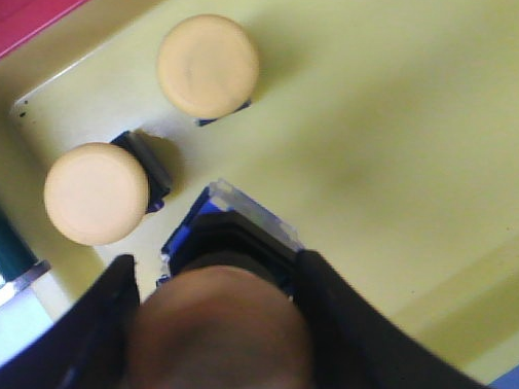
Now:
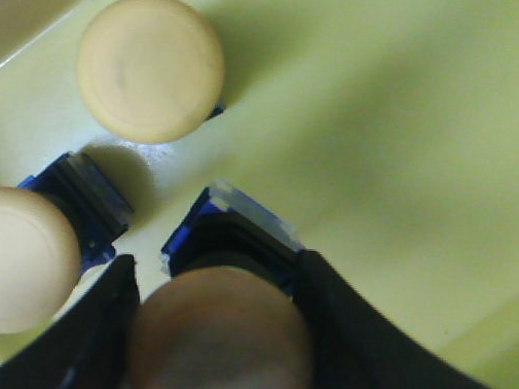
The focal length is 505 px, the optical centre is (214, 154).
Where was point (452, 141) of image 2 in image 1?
[425, 141]
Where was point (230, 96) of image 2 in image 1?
[256, 93]
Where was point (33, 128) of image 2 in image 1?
[98, 112]
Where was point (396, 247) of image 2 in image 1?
[377, 223]
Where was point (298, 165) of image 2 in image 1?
[304, 153]
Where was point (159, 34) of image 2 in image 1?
[217, 42]
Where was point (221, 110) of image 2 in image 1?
[247, 104]
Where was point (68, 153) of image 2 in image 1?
[128, 131]
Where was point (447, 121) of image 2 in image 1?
[422, 126]
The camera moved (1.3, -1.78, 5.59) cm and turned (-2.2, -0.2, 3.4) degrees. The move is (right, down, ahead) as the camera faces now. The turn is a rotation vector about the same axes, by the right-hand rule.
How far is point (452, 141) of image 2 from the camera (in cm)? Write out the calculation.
Match in image 1: (425, 141)
Lens distortion: small
Corrected for the turn = (425, 141) rotated by (2.2, 0.2, -3.4) degrees = (426, 109)
Disparity in y = 109 - 141 = -32 px
Pixels from centre = 109 - 154 = -45 px
Depth = (focal length · move down - pixels from centre · move ahead) / disparity = (505 · (-1.78) - (-45) · 5.59) / (-32) = (-898.9 - (-251.55)) / (-32) = -647.35 / (-32) = 20.2 cm
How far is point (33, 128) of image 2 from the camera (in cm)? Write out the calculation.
Match in image 1: (98, 112)
Lens distortion: small
Corrected for the turn = (98, 112) rotated by (2.2, 0.2, -3.4) degrees = (97, 99)
Disparity in x = 97 - 33 = 64 px
Pixels from centre = 97 - 214 = -117 px
Depth = (focal length · move right - pixels from centre · move ahead) / disparity = (505 · 1.3 - (-117) · 5.59) / 64 = (656.5 - (-654.03)) / 64 = 1310.53 / 64 = 20.5 cm
